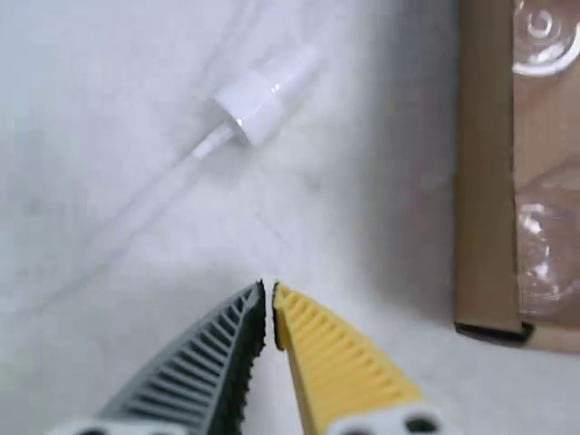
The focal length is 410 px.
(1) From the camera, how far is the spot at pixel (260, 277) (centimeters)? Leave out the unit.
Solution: 15.3
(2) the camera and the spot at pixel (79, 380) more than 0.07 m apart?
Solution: yes
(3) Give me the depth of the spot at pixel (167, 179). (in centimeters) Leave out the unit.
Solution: 16.2
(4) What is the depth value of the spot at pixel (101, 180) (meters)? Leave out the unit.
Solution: 0.164
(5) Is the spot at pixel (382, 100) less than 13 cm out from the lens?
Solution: no
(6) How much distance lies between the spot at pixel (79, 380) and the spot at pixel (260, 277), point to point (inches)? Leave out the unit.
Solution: 3.0
